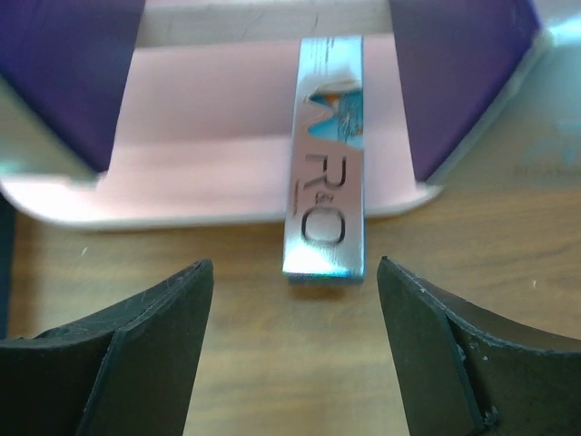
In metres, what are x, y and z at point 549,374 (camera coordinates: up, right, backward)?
(-0.021, 0.035, -0.049)

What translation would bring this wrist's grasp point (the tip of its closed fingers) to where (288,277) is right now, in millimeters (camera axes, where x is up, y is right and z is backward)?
(-14, -4, -62)

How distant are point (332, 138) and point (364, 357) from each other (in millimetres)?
152

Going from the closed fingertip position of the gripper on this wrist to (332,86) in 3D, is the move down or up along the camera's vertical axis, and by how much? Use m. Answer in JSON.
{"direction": "up", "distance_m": 0.113}

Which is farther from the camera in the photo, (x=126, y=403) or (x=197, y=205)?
(x=197, y=205)

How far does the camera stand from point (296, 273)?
0.673 feet

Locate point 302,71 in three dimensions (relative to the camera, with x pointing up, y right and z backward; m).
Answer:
(0.109, 0.004, -0.254)

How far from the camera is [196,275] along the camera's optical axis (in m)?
0.126

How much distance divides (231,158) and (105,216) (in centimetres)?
10.2

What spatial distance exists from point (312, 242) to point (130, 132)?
7.28 inches

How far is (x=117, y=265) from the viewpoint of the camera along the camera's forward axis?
0.277 meters

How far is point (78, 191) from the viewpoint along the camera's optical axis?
10.63 inches

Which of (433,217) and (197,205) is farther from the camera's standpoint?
(433,217)

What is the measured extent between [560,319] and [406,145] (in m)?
0.168

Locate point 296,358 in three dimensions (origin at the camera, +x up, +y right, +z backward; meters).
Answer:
(-0.094, -0.001, -0.250)

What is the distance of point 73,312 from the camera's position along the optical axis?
26.5cm

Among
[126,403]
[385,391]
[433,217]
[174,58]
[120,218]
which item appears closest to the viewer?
[126,403]

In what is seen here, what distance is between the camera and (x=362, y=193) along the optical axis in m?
0.219

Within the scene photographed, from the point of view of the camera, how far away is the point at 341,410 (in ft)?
0.778

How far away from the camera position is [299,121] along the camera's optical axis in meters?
0.239

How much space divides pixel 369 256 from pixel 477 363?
209 millimetres

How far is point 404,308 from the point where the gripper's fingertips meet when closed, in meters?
0.052

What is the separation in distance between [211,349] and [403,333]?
6.97 inches

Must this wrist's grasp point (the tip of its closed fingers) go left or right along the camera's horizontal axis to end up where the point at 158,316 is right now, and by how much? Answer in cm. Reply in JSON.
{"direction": "left", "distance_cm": 3.5}

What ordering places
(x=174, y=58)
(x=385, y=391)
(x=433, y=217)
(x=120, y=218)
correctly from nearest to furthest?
1. (x=385, y=391)
2. (x=120, y=218)
3. (x=433, y=217)
4. (x=174, y=58)

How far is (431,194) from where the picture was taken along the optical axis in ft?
0.869
